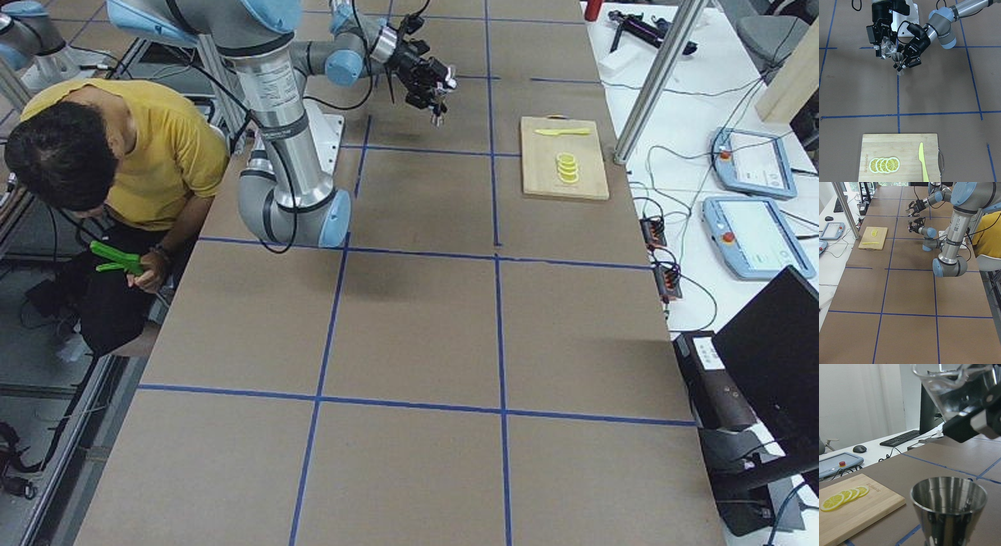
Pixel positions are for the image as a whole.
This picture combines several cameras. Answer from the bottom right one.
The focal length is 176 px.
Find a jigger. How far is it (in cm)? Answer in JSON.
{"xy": [948, 510], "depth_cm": 23.6}
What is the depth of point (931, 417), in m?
1.081
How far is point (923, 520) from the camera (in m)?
0.175
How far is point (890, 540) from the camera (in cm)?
35.5
